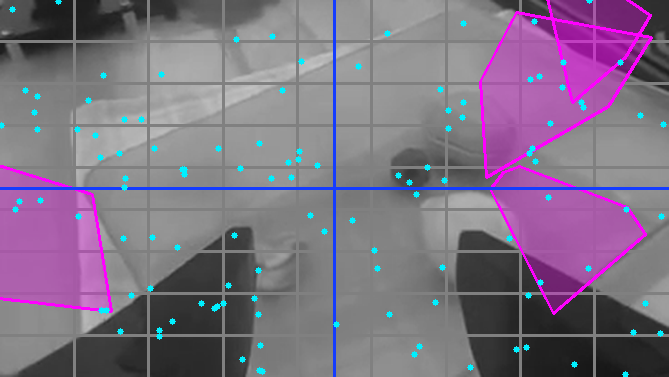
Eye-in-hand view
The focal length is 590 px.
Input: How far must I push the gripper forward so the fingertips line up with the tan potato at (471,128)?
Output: Roughly 22.1 cm.
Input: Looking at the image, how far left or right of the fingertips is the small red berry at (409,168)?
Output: 4.8 cm right.
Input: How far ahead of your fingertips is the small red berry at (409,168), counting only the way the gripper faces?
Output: Roughly 22.0 cm.
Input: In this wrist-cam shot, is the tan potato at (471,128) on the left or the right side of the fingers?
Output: Right.
